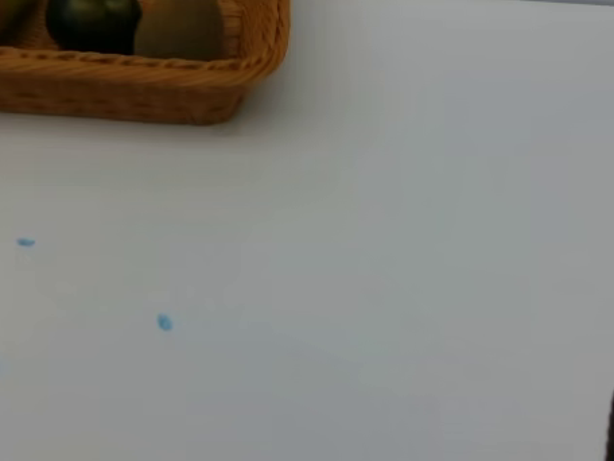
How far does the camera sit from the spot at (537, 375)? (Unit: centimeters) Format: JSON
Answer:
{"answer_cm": 46.6}
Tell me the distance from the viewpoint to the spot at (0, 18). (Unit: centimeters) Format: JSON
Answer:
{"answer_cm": 56.2}
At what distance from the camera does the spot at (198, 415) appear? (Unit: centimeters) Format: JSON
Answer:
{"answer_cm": 42.9}
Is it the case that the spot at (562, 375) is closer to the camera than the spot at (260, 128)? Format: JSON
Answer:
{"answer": true}
